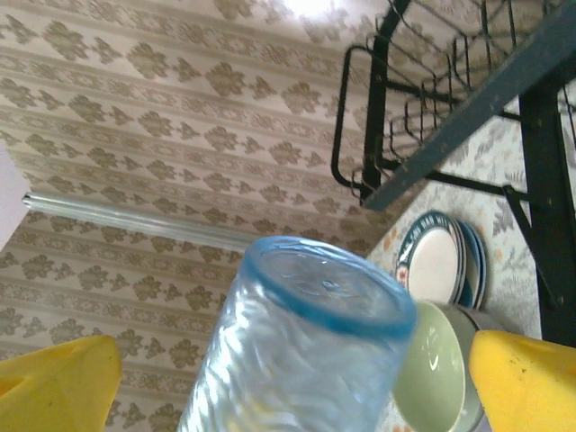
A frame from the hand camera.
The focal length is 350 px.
<question>For the bowl at column 435, row 396, what's the left/right correction for the gripper? I need it in cm.</question>
<answer>right 18.7</answer>
<question>Distance from the jaw tips to the bowl at column 435, row 396 along the approach axis? I need it in cm.</question>
<answer>23.8</answer>
<question>What vertical offset, in the gripper frame, lies between the bowl at column 435, row 396 and the gripper's approach axis? I need it in cm.</question>
<answer>down 33.0</answer>
